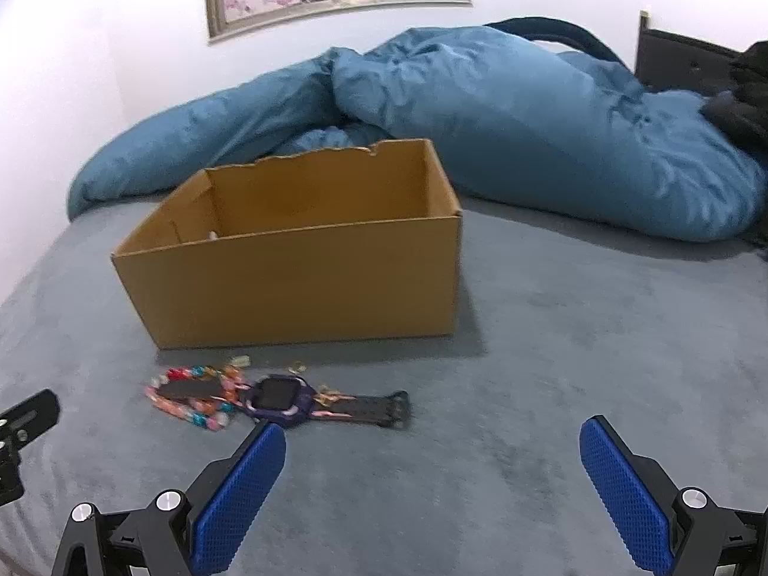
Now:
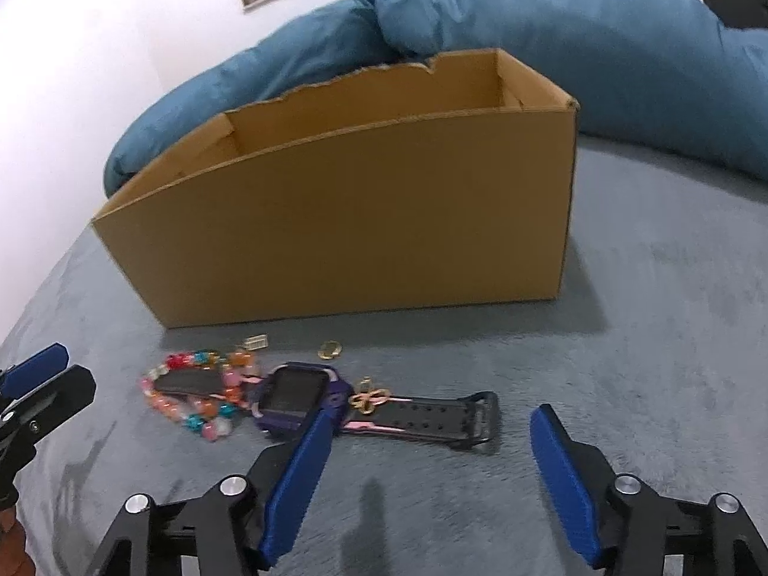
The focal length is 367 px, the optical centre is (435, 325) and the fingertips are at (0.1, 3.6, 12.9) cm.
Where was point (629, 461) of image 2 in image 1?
[496, 435]
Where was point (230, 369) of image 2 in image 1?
[226, 379]
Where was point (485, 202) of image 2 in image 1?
[400, 273]
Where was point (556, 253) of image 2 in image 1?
[447, 307]
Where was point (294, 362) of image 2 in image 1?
[275, 375]
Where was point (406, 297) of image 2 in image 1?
[348, 332]
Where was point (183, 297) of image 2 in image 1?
[178, 326]
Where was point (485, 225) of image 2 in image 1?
[400, 287]
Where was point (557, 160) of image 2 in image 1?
[447, 250]
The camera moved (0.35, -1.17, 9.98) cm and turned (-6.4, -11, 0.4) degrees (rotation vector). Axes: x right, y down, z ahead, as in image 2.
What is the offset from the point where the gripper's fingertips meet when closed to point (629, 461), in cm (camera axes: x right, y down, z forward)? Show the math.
In image 1: (496, 435)
Lens distortion: too large to triangulate
Depth ≈ 13.6 cm
Right of the camera ≈ 8.5 cm
Down from the camera ≈ 6.0 cm
From the fingertips = (right, down, depth) - fingertips = (8.5, 6.0, 13.6) - (0.1, 3.6, 12.9) = (8.4, 2.4, 0.7) cm
Between the fingers? no
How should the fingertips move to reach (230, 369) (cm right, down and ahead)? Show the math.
In image 1: (226, 379)
Lens distortion: too large to triangulate
Depth ≈ 18.5 cm
Right of the camera ≈ -11.7 cm
Down from the camera ≈ 2.5 cm
From the fingertips = (right, down, depth) - fingertips = (-11.7, 2.5, 18.5) - (0.1, 3.6, 12.9) = (-11.8, -1.1, 5.6) cm
Between the fingers? no
